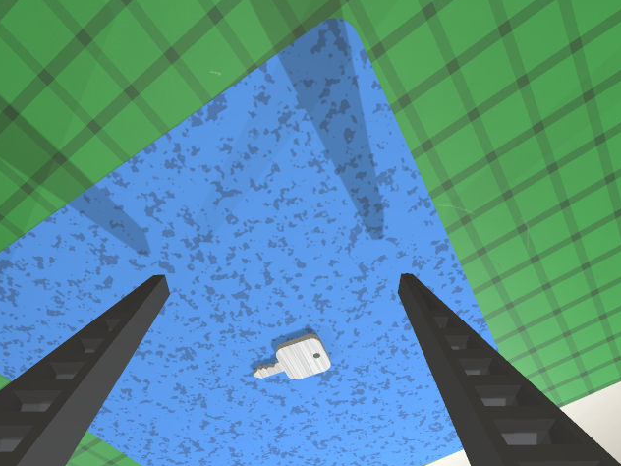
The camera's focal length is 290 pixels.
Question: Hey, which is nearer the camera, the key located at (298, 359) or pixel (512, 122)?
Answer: Pixel (512, 122)

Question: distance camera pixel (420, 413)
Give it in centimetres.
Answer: 19.7 cm

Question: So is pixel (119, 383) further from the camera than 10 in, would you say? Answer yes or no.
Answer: No

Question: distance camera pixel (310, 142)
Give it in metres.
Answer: 0.121 m

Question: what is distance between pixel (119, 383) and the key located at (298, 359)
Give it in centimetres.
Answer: 10.8 cm

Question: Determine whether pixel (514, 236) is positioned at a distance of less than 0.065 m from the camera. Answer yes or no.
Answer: No

